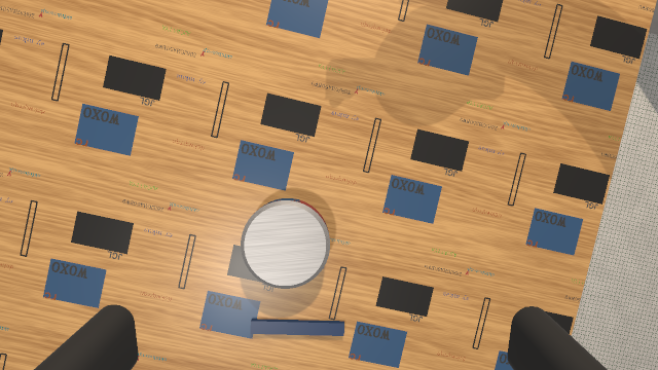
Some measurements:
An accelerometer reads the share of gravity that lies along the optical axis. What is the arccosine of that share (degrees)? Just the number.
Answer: 4
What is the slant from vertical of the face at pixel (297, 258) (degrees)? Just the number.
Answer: 90
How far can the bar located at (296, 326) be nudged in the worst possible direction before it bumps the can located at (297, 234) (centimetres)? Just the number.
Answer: 4.3
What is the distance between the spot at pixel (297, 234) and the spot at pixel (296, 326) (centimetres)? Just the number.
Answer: 10.5
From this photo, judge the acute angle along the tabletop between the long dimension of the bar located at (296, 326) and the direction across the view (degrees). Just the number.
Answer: 3
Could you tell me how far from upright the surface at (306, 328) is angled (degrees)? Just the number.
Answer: 89
